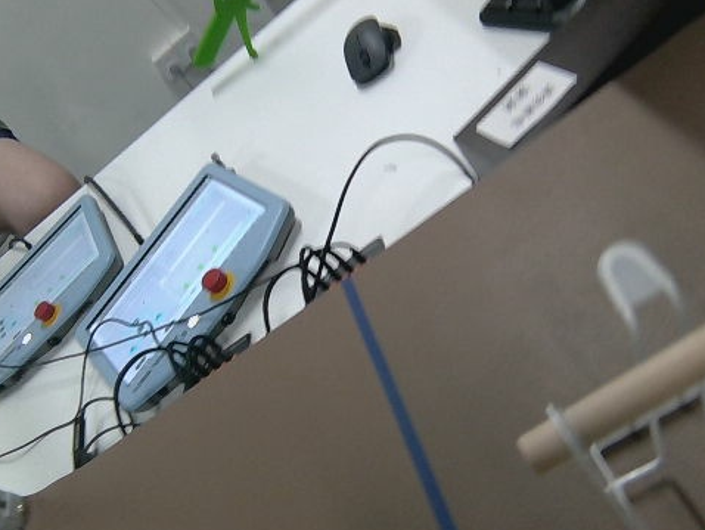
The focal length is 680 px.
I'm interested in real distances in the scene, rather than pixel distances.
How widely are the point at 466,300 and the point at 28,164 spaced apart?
3.575 ft

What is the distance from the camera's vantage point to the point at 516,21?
2.535 ft

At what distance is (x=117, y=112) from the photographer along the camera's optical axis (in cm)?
242.2

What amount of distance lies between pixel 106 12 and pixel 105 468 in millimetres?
1979

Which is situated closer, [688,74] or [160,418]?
[688,74]

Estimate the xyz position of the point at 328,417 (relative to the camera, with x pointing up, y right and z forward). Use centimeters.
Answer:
(-11.2, -1.8, 49.9)

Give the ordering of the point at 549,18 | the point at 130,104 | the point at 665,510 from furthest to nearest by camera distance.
the point at 130,104, the point at 549,18, the point at 665,510

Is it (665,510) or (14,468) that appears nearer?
(665,510)

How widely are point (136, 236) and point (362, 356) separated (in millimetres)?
579

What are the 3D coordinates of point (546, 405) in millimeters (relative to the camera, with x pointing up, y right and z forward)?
(-85, 117, 415)

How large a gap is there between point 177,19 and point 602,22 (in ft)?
6.416

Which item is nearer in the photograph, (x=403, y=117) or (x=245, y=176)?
(x=403, y=117)

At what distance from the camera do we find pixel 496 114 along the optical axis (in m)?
0.629

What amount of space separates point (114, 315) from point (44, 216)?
0.491 m

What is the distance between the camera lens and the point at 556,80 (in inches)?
24.04

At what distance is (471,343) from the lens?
1.536 feet

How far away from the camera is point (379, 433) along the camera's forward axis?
18.41 inches

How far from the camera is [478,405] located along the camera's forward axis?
1.442 feet

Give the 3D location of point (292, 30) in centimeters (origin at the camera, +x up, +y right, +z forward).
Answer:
(36.5, -9.3, 107.2)

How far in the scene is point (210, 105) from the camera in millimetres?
1092

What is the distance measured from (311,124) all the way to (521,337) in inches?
21.19

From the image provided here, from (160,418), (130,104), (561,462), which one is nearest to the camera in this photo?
(561,462)

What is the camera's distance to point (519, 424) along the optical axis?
0.418 meters
